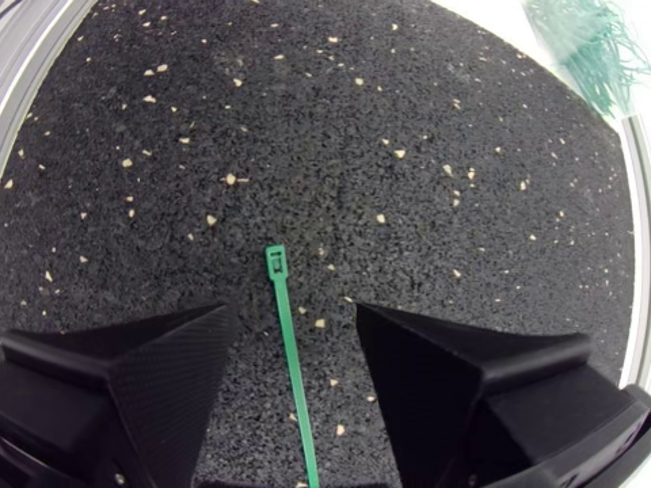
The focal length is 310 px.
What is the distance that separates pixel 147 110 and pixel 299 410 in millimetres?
175

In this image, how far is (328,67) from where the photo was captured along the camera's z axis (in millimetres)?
160

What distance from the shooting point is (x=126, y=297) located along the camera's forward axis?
0.123m

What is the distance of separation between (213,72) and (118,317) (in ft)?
0.461

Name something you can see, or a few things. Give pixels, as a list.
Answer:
- tie [285,338]

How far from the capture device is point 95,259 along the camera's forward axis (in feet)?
0.397

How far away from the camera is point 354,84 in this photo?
16.2 cm

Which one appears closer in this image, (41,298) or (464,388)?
(464,388)

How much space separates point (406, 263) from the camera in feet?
0.508

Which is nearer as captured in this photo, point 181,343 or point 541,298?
point 181,343

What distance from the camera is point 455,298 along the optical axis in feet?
0.522

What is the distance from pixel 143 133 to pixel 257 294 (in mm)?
103

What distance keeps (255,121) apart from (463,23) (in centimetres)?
20.8

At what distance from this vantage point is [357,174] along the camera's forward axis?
15.5cm

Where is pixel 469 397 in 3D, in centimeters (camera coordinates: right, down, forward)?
(2.7, 2.8, 4.7)

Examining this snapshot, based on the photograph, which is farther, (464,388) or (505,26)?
(505,26)

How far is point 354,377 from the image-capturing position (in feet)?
0.467

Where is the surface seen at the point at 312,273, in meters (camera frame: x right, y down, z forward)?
(-0.006, 0.014, 0.144)
